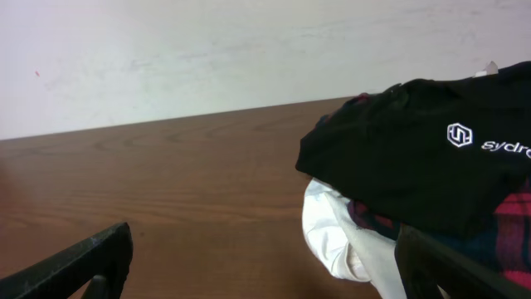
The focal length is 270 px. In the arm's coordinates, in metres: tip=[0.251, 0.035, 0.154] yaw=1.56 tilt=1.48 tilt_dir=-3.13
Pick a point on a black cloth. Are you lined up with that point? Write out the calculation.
Black cloth: at (380, 152)
Going straight down, the gripper lands: below the image
Gap right in the image: about 0.097 m
Gap up in the image: about 0.167 m
Image right, in the arm's axes = (cos(yaw), sin(yaw)) = (cos(1.56), sin(1.56)) = (0.011, 1.000)
Image up, in the arm's axes = (-sin(yaw), cos(yaw)) = (-1.000, 0.011)
Move = gap right * image right + gap up * image up = 0.097 * (0.011, 1.000) + 0.167 * (-1.000, 0.011) = (-0.166, 0.099) m
Target = tip + move = (0.251, 0.035) + (-0.166, 0.099) = (0.085, 0.134) m
Distance to move = sqrt((-0.166)^2 + 0.099^2) = 0.193 m
Lined up (within 0.02 m)? 0.193 >= 0.02, so no
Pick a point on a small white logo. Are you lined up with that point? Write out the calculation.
Small white logo: at (460, 133)
Going straight down, the gripper lands: below the image
Gap right in the image: about 0.165 m
Gap up in the image: about 0.155 m
Image right, in the arm's axes = (cos(yaw), sin(yaw)) = (cos(1.56), sin(1.56)) = (0.011, 1.000)
Image up, in the arm's axes = (-sin(yaw), cos(yaw)) = (-1.000, 0.011)
Move = gap right * image right + gap up * image up = 0.165 * (0.011, 1.000) + 0.155 * (-1.000, 0.011) = (-0.153, 0.167) m
Target = tip + move = (0.251, 0.035) + (-0.153, 0.167) = (0.098, 0.202) m
Distance to move = sqrt((-0.153)^2 + 0.167^2) = 0.226 m
Lined up (within 0.02 m)? 0.226 >= 0.02, so no
